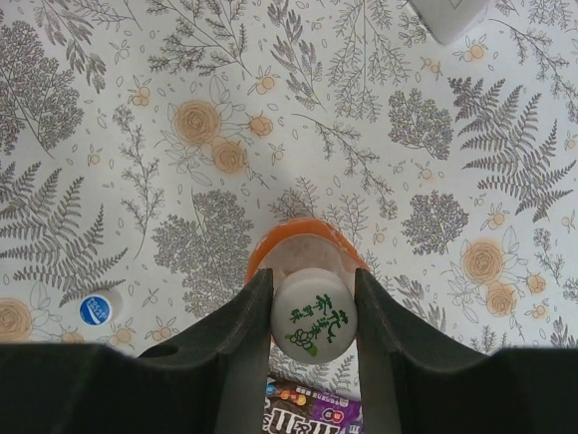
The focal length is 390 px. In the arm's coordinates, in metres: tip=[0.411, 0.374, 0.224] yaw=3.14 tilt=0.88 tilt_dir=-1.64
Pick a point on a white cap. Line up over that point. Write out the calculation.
White cap: at (315, 313)
Going straight down, the gripper lands at: (315, 278)
Gap right in the image ≈ -0.001 m
Gap up in the image ≈ -0.008 m
Image right, in the arm's axes = (cos(yaw), sin(yaw)) = (cos(3.14), sin(3.14)) = (-1.000, 0.002)
Image up, in the arm's axes = (-sin(yaw), cos(yaw)) = (-0.002, -1.000)
Move = gap right * image right + gap up * image up = -0.001 * (-1.000, 0.002) + (-0.008) * (-0.002, -1.000) = (0.001, 0.008) m
Target = tip + move = (0.411, 0.374) + (0.001, 0.008) = (0.412, 0.382) m
Distance to move = sqrt(0.001^2 + 0.008^2) = 0.008 m
Lined up before the move (within 0.02 m)? 0.008 < 0.02, so yes
